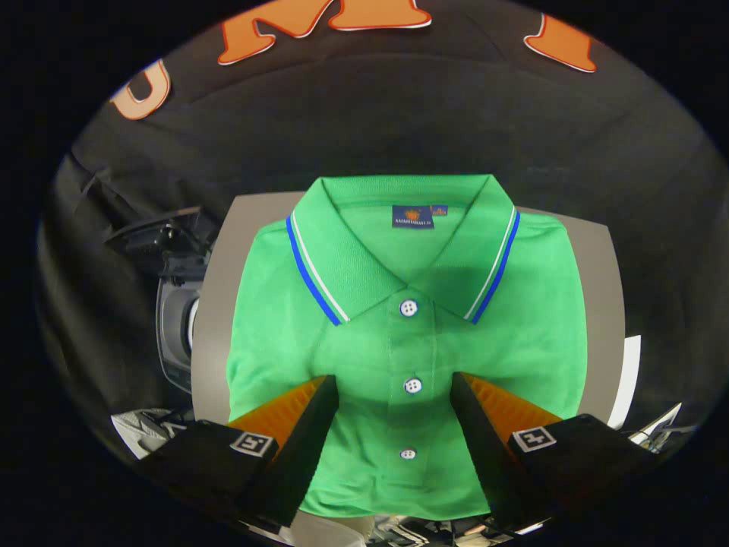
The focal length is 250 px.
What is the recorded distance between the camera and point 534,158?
0.437 meters

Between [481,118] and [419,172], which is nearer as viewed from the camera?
[481,118]

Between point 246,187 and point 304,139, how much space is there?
0.295 metres

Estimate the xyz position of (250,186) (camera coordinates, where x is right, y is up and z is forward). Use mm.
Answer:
(-369, 311, 665)

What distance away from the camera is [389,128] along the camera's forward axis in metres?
0.447

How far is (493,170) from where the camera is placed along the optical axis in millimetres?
519

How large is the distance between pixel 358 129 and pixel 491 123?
29.5 cm

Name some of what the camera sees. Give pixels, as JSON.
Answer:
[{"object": "folded green polo shirt", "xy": [387, 342]}]

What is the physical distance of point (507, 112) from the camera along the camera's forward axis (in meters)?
0.329

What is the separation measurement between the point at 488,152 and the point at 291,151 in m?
0.490

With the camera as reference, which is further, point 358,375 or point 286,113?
point 286,113

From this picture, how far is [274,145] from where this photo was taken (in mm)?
506

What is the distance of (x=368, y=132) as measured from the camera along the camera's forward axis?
0.463 metres

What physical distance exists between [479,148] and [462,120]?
10.3 cm

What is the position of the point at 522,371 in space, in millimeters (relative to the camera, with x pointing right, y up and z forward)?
(96, -70, 116)

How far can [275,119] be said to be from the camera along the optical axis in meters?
0.423

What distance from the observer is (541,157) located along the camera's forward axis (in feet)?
1.401

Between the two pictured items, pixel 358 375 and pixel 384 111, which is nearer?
pixel 358 375
